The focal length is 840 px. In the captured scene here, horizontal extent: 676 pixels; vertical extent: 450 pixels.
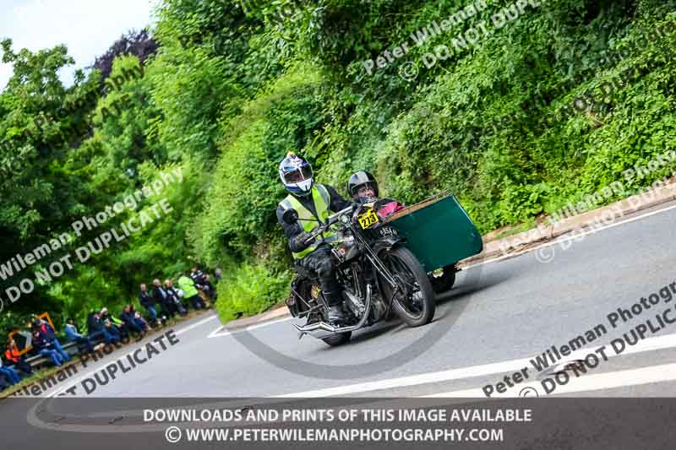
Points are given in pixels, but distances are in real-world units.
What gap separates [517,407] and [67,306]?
4010 cm

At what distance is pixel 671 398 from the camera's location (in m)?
4.42

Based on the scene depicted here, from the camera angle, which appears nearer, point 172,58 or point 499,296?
point 499,296

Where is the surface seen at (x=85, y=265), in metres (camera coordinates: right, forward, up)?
(-11.16, 37.19, -1.80)

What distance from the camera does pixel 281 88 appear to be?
74.5 feet

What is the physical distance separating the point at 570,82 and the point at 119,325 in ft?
61.6

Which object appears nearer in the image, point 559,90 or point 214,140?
point 559,90

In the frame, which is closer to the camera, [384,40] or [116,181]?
[384,40]

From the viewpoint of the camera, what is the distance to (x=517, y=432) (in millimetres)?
4742

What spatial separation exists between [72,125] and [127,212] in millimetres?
6740

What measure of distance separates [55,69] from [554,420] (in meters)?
32.5

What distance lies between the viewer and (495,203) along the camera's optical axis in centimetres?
1448

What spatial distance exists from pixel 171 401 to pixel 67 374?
13.3m

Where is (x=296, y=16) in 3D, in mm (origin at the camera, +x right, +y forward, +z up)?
(-916, 18406, 4572)

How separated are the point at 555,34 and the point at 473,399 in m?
10.5

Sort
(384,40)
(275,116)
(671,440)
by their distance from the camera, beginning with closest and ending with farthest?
(671,440) → (384,40) → (275,116)

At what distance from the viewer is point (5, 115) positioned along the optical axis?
106 feet

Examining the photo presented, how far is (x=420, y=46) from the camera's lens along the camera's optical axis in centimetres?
1700

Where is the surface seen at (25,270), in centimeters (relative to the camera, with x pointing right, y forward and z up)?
(-1122, 3020, -164)

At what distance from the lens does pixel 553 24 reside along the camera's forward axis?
14.8 metres

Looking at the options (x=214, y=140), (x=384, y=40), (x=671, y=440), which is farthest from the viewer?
(x=214, y=140)

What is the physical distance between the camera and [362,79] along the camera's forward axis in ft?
59.9

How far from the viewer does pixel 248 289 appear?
67.5 ft
